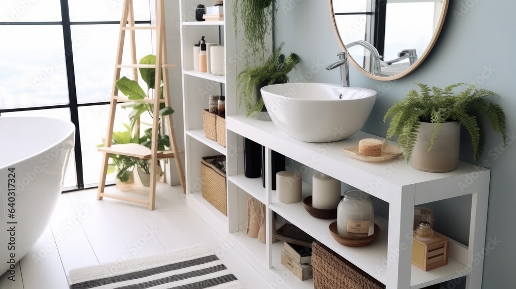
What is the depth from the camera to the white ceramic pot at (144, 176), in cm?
403.9
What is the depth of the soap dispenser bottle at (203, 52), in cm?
323.6
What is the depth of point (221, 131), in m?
3.068
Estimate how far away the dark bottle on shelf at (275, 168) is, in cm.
269.7
